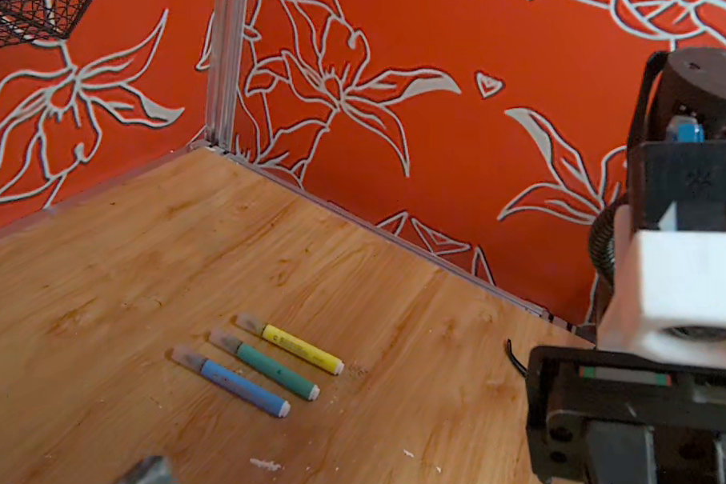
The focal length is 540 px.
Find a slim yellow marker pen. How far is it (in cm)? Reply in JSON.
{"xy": [293, 344], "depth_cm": 60.7}
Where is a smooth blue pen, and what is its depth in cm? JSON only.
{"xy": [186, 358], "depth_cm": 56.4}
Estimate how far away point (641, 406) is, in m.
0.172
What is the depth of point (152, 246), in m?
0.685
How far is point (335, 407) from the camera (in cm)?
56.9
